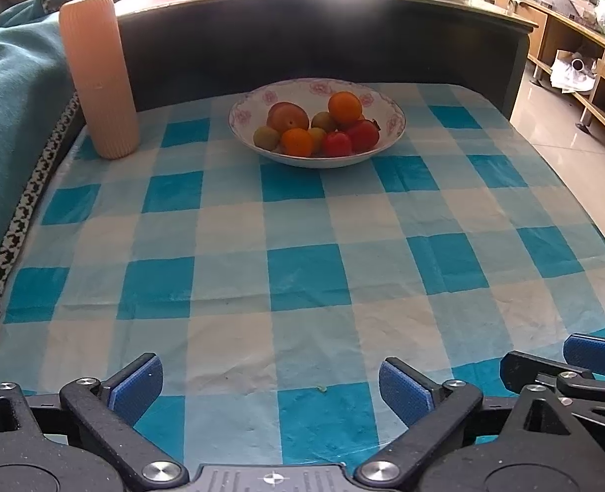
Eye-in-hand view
Judge whether the dark counter located at 323,40 lies more than 80 centimeters away from the camera.
no

Of the point at 498,309 and the tall pink ribbed cylinder located at 99,74, which sits deeper in the scene?
the tall pink ribbed cylinder located at 99,74

the depth at the point at 452,328? Answer in cm. No need to be exact.
~24 centimeters

Which object has the greater depth, the point at 193,2 or the point at 273,283?
the point at 193,2

What's the distance from my viewpoint to the point at 179,23? Answer in cm. No need to be exact.
~37 centimeters

